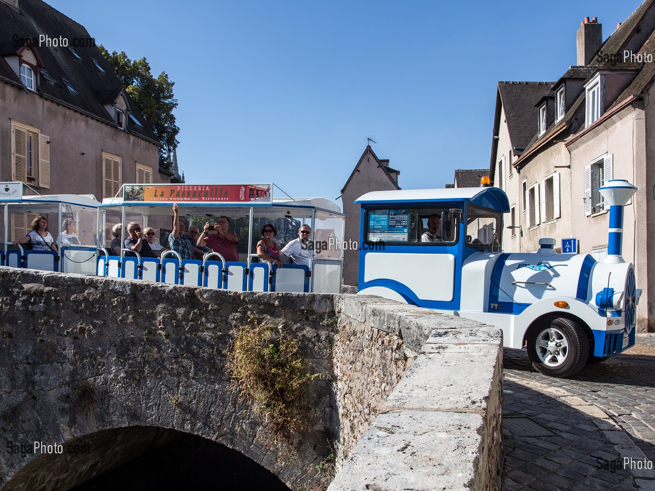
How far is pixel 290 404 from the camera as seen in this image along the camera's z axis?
622 cm

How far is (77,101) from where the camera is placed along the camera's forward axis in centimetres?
2273

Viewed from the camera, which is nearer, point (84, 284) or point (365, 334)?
point (365, 334)

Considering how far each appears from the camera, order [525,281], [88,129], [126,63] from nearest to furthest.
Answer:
[525,281]
[88,129]
[126,63]

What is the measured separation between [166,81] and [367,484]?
1283 inches

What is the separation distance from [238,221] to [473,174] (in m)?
26.1

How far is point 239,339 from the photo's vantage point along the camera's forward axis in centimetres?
637

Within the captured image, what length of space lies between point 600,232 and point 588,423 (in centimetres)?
1069

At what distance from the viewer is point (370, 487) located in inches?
67.8

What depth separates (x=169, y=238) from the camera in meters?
10.1

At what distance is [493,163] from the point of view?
28950 millimetres

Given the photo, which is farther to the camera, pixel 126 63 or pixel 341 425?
pixel 126 63

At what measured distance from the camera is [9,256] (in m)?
12.0

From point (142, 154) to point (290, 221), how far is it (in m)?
18.9

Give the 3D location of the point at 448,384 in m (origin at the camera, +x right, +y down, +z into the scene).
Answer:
(0.56, 0.64, 2.70)

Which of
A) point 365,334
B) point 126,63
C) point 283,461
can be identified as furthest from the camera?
point 126,63

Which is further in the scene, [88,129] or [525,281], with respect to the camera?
[88,129]

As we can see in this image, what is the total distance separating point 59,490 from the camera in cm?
911

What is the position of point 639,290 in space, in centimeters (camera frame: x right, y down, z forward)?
(403, 58, 745)

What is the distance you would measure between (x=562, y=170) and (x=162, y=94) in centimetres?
2216

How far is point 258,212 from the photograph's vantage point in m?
10.2

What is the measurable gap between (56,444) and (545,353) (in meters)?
6.34

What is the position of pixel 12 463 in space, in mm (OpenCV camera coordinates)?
(-4182, 2907, 7909)
